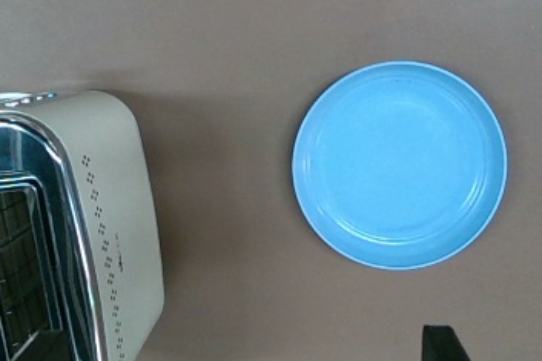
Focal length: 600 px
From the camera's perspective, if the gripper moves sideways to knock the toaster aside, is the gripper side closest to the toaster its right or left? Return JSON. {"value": "left"}
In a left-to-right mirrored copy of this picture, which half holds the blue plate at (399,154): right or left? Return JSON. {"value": "left"}
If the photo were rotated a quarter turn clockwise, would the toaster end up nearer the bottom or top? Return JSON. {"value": "top"}
